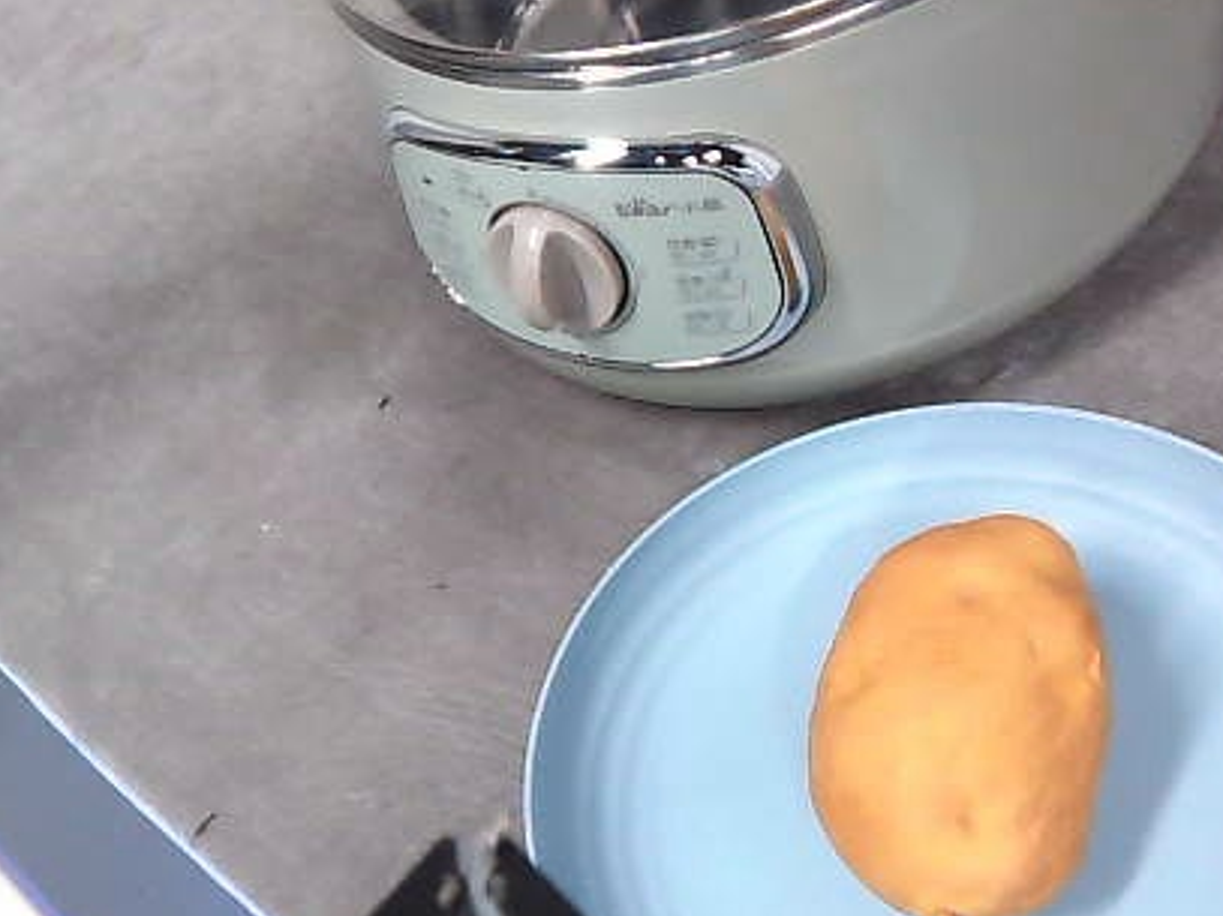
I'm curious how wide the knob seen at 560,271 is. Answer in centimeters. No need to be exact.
4 cm.
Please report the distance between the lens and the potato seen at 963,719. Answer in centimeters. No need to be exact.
28 cm.
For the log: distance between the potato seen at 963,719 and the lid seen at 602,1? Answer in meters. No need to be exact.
0.26 m.
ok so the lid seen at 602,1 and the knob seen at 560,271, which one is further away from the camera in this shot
The lid.
